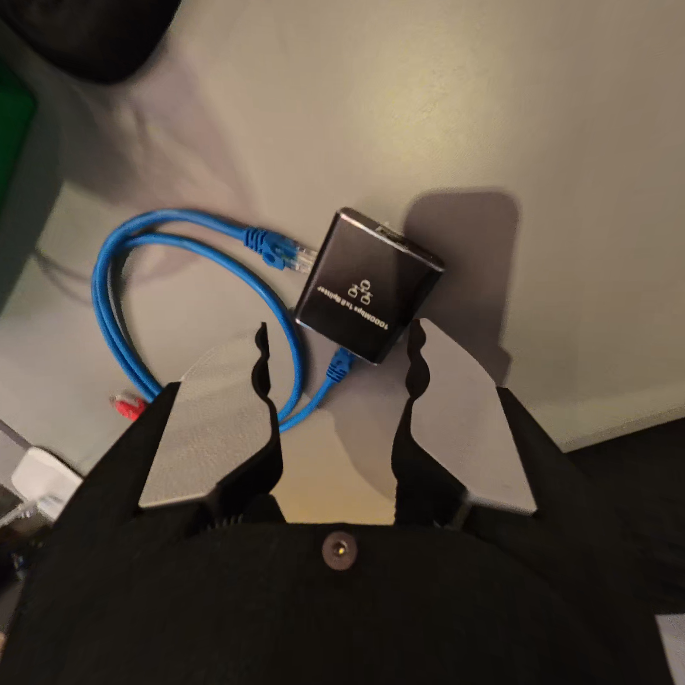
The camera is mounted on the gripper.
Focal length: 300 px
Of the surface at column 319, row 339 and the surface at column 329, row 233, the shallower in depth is the surface at column 329, row 233.
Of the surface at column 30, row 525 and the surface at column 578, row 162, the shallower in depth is the surface at column 578, row 162.
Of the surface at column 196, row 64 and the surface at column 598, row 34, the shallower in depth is the surface at column 598, row 34.
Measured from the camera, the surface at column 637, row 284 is 12.6cm away.
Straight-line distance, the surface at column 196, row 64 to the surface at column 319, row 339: 13.9cm.
